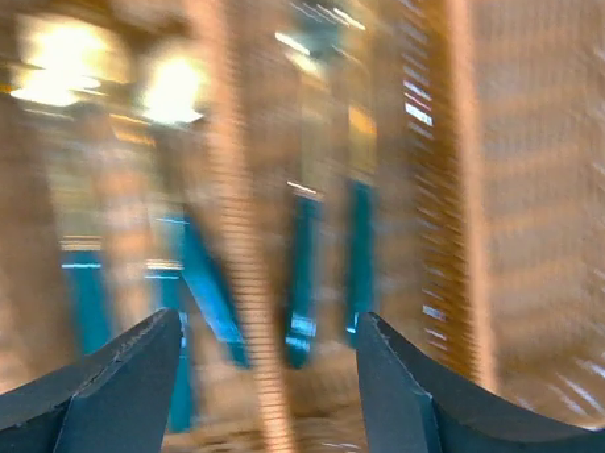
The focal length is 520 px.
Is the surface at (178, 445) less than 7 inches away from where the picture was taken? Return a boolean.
False
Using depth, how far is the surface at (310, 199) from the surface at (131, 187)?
My estimate is 3.2 inches.
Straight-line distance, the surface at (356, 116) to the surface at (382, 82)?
Approximately 0.7 inches.
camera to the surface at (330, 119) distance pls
That's 9.4 inches.
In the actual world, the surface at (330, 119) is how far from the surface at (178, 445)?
roughly 6.6 inches
